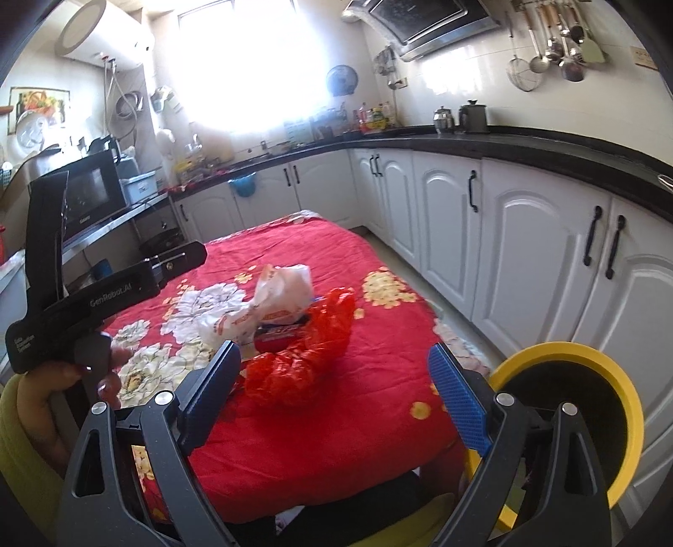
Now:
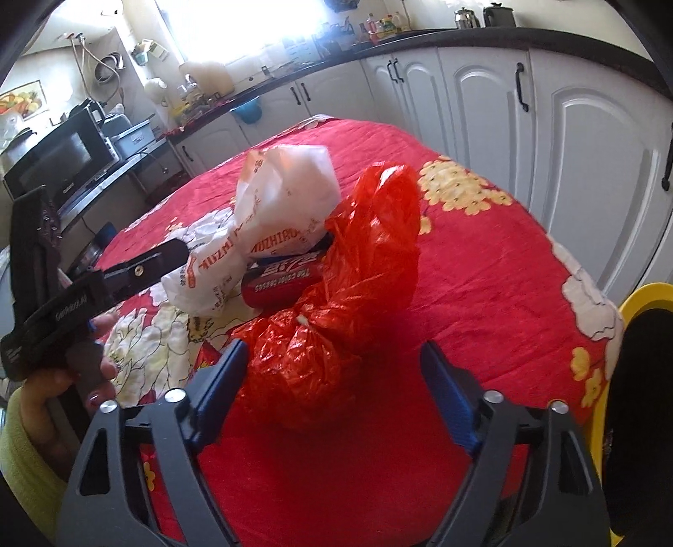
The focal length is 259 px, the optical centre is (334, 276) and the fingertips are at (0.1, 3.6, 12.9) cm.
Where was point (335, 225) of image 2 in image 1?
[312, 313]
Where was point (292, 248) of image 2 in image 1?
[285, 321]
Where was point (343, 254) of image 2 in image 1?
[316, 328]
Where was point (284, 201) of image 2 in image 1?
[284, 296]
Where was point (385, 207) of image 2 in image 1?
[339, 311]
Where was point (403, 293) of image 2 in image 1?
[342, 350]
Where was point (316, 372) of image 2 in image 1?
[305, 377]
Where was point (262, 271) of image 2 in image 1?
[266, 331]
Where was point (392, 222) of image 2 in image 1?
[341, 318]
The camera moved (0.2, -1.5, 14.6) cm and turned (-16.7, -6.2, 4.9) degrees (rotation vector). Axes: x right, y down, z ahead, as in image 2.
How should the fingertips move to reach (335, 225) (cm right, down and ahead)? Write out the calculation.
In image 1: (312, 313)
Lens distortion: too large to triangulate
Depth by eye ≈ 13.5 cm
Right of the camera = (x - centre x) · depth / focal length = (335 - 334) · 13.5 / 259 = 0.1 cm
Down from the camera = (y - centre y) · depth / focal length = (225 - 276) · 13.5 / 259 = -2.7 cm
From the fingertips = (right, down, depth) - fingertips = (0.1, -2.7, 13.5) - (0.1, 3.6, 12.9) = (0.0, -6.3, 0.6) cm
Between the fingers? no
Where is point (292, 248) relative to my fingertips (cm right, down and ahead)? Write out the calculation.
In image 1: (285, 321)
Lens distortion: too large to triangulate
Depth by eye ≈ 16.9 cm
Right of the camera = (x - centre x) · depth / focal length = (292 - 334) · 16.9 / 259 = -2.7 cm
Down from the camera = (y - centre y) · depth / focal length = (248 - 276) · 16.9 / 259 = -1.8 cm
From the fingertips = (right, down, depth) - fingertips = (-2.7, -1.8, 16.9) - (0.1, 3.6, 12.9) = (-2.8, -5.4, 4.0) cm
Between the fingers? no
